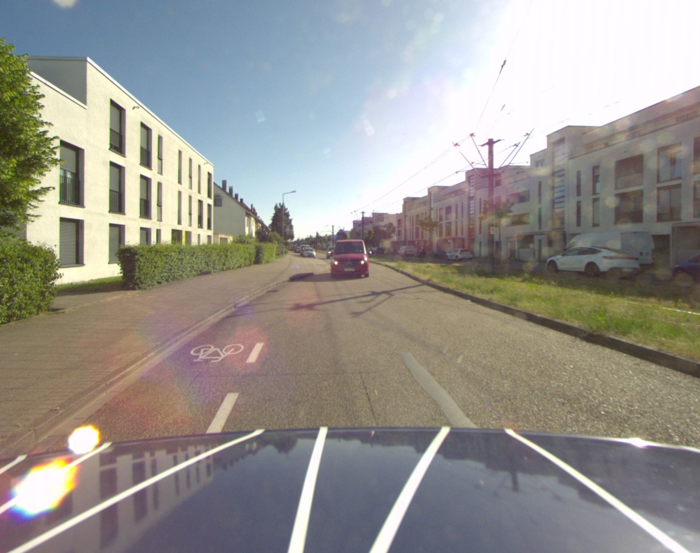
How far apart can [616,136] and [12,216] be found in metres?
41.8

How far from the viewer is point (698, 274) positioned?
17489 millimetres

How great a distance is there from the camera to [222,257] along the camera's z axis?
1919 centimetres

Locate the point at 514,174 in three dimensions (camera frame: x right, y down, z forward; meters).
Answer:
(21.51, -13.69, 48.68)

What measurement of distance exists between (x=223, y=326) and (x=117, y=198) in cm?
1290

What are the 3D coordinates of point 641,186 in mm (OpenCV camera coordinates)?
(21747, -6899, 28494)

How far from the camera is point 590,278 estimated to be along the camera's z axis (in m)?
17.2

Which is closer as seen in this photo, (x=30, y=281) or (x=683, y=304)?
(x=30, y=281)

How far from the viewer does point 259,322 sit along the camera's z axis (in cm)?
814

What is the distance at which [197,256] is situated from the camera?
16018 mm

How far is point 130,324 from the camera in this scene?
7.28 meters

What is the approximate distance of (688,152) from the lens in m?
25.0

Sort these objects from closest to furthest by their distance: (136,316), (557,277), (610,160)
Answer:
(136,316), (557,277), (610,160)

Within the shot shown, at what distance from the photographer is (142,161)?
18.7m

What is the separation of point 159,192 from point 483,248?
43.7m

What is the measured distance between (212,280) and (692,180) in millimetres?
30562

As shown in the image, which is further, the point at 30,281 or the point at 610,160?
the point at 610,160

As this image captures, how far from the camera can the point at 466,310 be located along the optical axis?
8.96 meters

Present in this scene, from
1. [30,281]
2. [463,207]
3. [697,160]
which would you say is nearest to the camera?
[30,281]

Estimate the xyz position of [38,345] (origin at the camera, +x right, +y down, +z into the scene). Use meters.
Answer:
(-5.04, 1.10, 5.55)

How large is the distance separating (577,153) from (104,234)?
1552 inches

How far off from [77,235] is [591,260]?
77.3ft
